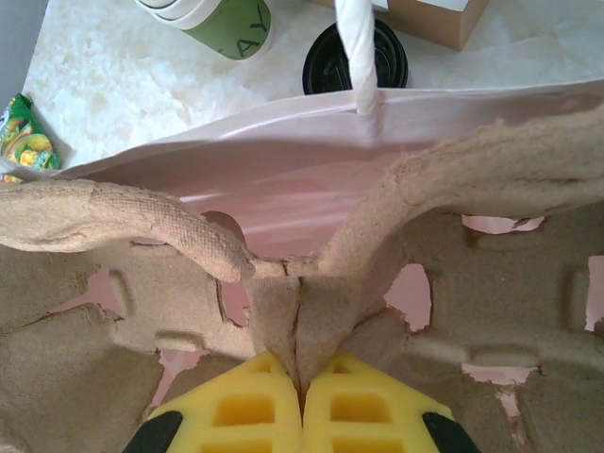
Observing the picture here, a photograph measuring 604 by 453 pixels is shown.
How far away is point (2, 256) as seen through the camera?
0.337 ft

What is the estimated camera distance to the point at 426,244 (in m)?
0.094

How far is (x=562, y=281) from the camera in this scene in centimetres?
9.5

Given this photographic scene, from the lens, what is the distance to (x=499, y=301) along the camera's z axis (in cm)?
9.9

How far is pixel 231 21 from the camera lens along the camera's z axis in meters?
0.321

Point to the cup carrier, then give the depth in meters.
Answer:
[113, 311], 0.128 meters

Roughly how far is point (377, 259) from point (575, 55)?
0.315 m

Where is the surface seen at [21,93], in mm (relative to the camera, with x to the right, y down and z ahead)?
(-404, -196, 528)

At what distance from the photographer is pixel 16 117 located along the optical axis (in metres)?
0.505

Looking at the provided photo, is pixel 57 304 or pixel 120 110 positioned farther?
pixel 120 110

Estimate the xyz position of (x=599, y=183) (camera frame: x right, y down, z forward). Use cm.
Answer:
(5.4, -0.9, 6.7)

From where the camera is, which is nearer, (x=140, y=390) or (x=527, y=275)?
(x=527, y=275)

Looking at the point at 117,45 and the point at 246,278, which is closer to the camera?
the point at 246,278

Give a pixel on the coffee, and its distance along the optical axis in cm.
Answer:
(326,66), 33.4 cm

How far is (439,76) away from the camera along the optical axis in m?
0.320

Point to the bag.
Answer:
(283, 179)

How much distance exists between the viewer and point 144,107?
17.66 inches

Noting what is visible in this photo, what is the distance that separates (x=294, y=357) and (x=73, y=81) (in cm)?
57.1

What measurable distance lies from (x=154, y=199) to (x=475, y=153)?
0.058m
